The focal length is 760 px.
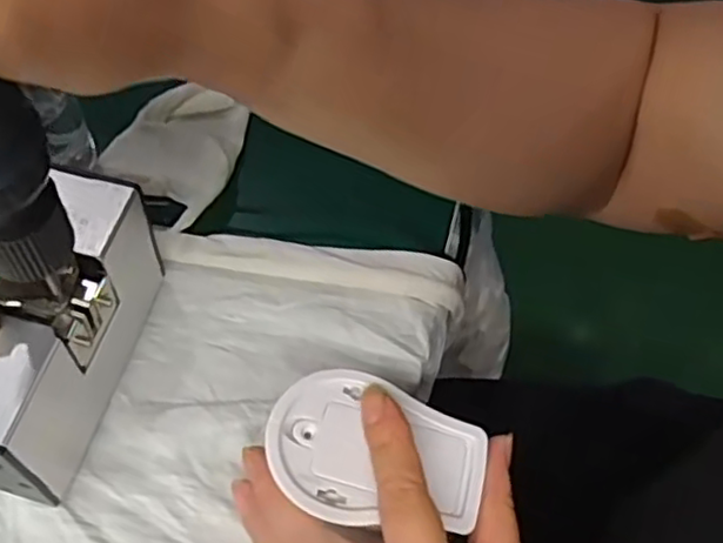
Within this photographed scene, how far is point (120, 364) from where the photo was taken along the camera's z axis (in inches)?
14.24

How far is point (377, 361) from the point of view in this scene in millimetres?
380

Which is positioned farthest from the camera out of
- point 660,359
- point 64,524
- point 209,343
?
point 660,359

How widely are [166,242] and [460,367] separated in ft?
2.134

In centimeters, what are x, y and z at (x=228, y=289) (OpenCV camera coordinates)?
(-7.0, 1.0, 39.2)

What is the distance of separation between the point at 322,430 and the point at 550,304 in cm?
89.0

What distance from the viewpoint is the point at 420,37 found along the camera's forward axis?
253mm

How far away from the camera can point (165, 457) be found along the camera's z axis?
13.48 inches

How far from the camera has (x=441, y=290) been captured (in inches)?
15.79

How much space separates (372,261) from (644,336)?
0.857 metres

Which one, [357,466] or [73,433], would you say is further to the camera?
[73,433]

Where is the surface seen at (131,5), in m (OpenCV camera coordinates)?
(-0.056, -0.065, 0.184)

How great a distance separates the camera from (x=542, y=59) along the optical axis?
0.959 ft

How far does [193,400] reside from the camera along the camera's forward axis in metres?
0.361

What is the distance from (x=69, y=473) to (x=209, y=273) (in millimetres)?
120

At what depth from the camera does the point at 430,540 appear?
273mm

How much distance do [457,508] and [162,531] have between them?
0.131 m

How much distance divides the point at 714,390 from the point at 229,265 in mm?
981

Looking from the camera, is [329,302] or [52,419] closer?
[52,419]

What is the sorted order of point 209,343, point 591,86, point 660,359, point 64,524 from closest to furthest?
point 591,86, point 64,524, point 209,343, point 660,359

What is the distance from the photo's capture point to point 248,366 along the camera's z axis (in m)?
0.373

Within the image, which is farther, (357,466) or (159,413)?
(159,413)

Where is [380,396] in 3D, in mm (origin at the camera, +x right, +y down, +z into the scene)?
(8, 51, 307)
